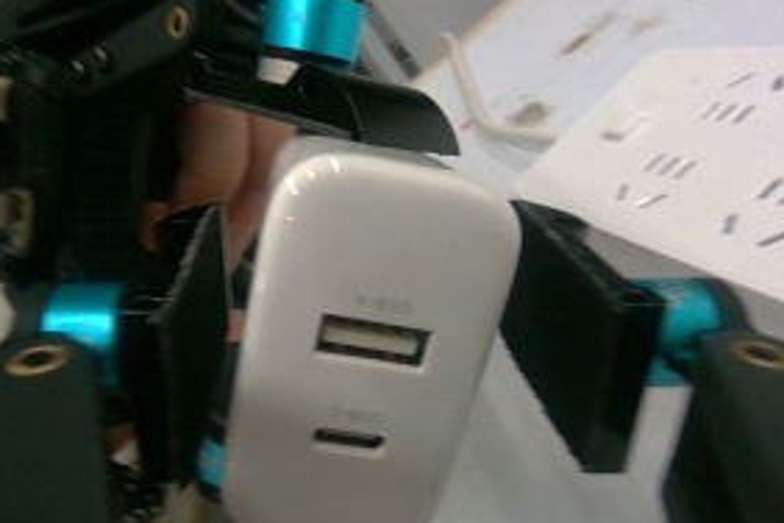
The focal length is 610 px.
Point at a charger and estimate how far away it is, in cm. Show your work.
Location: (368, 354)
Endpoints: (247, 328), (482, 370)
Size in the image = sqrt((482 - 247)^2 + (370 - 328)^2) = 239 px
True size: about 3.1 cm
Distance from the camera = focal length * true size / size in the image = 610 * 3.1 / 239 = 7.9 cm
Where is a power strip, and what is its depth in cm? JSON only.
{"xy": [760, 176], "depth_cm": 17.0}
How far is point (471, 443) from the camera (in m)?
0.215
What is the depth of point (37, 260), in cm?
15.4
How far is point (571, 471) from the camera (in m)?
0.182
